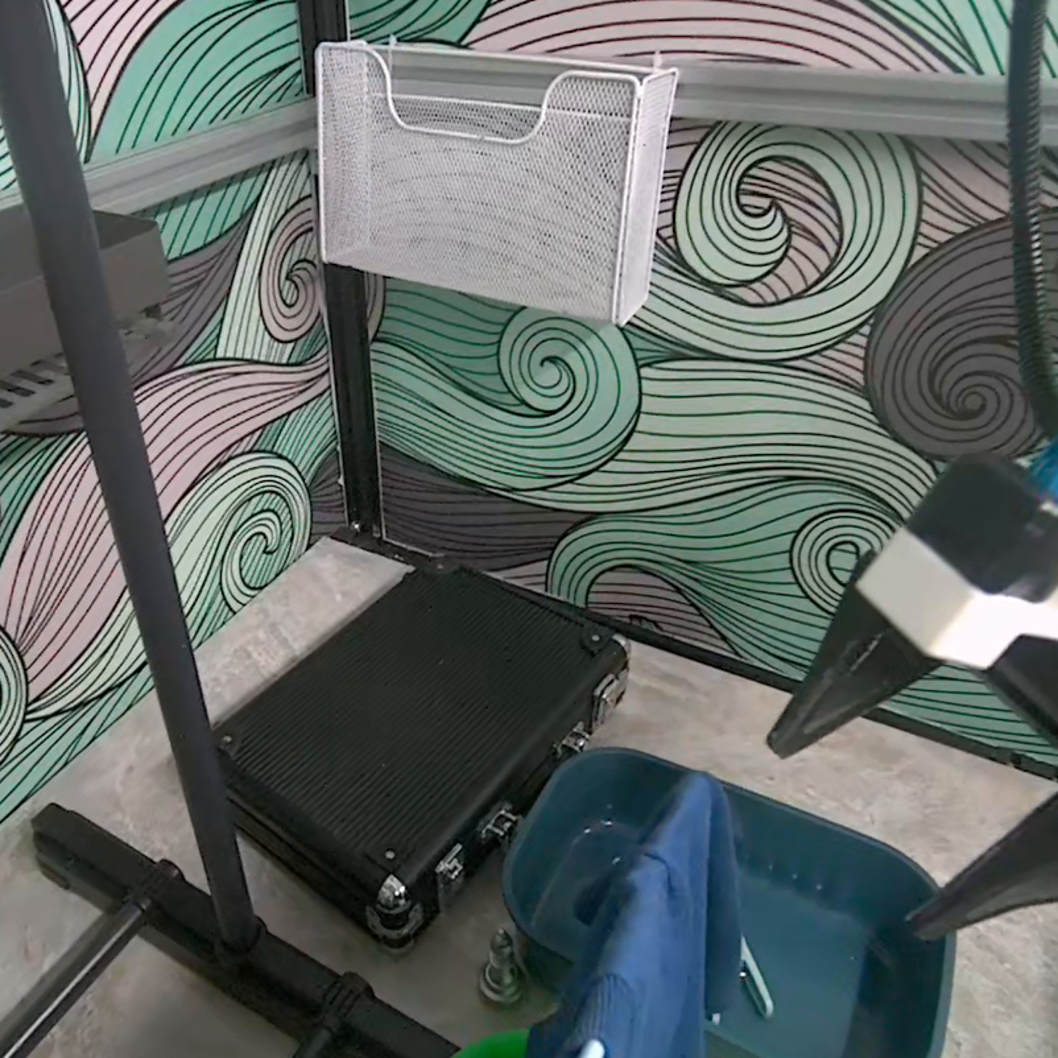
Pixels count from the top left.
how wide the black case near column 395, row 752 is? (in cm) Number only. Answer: 20.4
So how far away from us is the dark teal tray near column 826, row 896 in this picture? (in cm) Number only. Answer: 57.8
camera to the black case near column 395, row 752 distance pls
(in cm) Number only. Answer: 63.0
